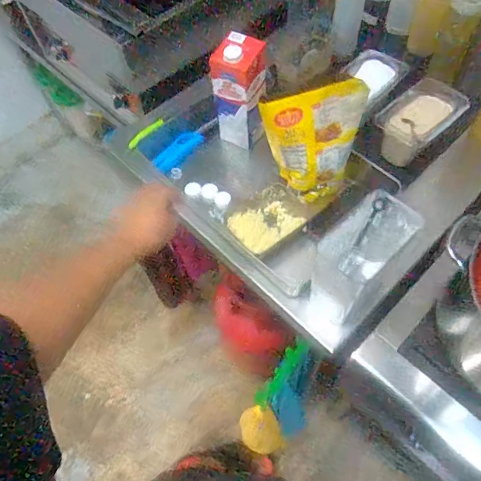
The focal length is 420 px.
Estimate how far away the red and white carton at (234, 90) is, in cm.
79.7
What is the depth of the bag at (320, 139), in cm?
69.2
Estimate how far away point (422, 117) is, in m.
0.758
